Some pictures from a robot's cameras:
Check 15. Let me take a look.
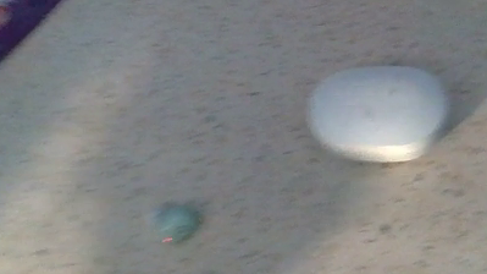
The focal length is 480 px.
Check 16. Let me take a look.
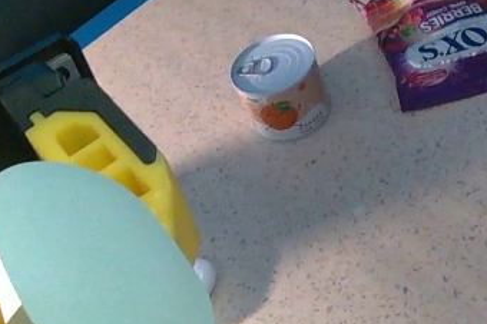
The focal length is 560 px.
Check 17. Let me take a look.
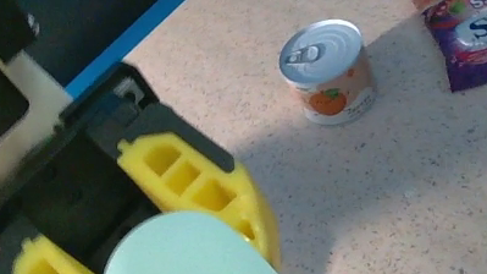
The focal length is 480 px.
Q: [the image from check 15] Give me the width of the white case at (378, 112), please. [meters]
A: About 0.059 m
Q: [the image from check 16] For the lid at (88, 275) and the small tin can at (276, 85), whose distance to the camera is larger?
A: The small tin can
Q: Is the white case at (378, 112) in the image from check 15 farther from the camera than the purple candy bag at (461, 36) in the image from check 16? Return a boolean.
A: False
